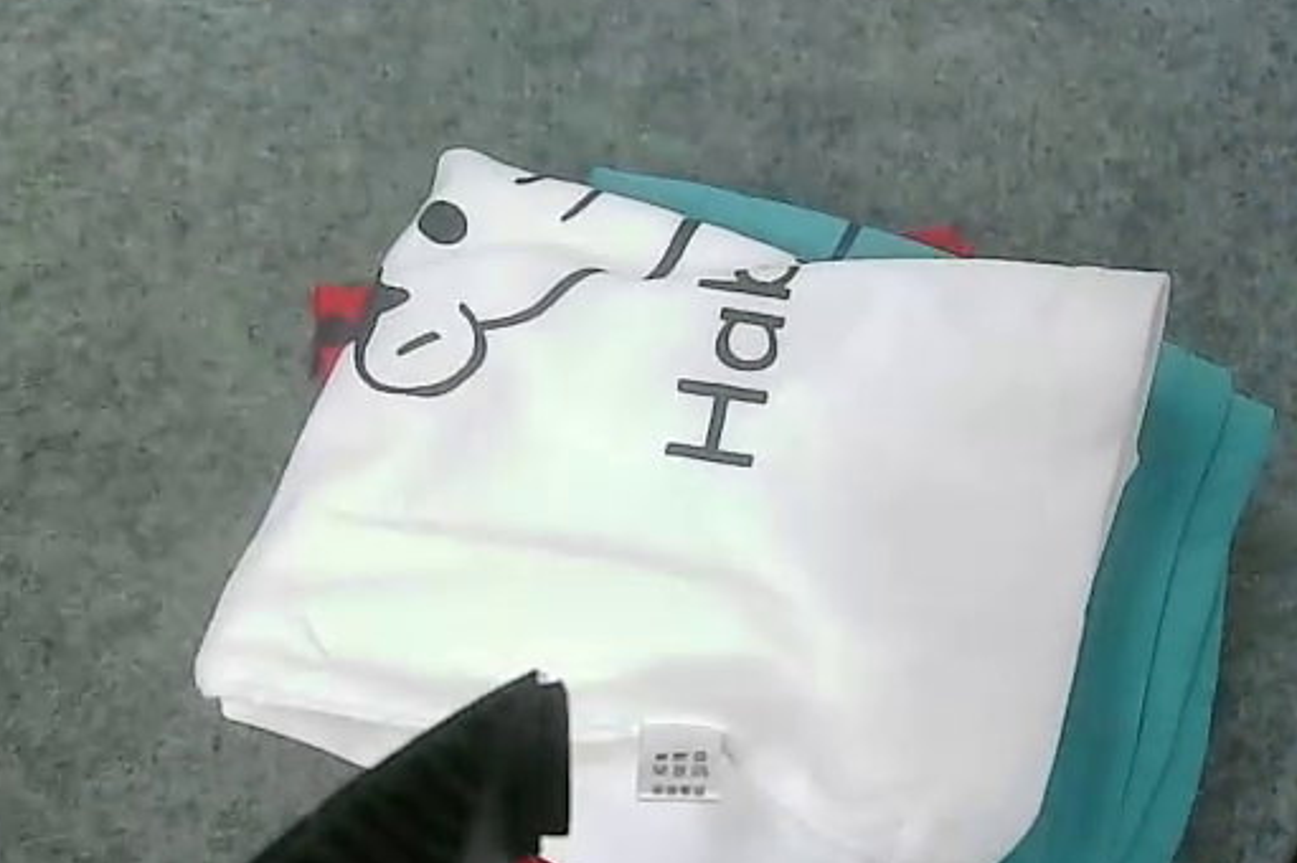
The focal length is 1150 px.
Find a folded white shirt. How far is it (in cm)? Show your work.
Location: (701, 546)
Edges: (305, 427), (1083, 635)
Size in pixels = √((1083 - 305)² + (635 - 427)²) = 805 px
Real size ≈ 15.7 cm
Depth = focal length × real size / size in pixels = 1150 × 15.7 / 805 = 22.4 cm
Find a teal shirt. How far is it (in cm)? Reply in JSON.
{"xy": [1158, 699], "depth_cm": 23.3}
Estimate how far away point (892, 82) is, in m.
0.31
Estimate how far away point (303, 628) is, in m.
0.22
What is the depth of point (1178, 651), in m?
0.23
